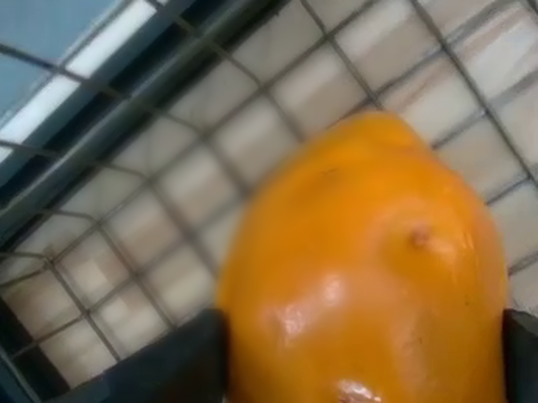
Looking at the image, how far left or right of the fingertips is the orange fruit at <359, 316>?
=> 0.3 cm to the left
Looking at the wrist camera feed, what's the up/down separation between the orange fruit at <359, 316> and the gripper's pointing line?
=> 1.4 cm up
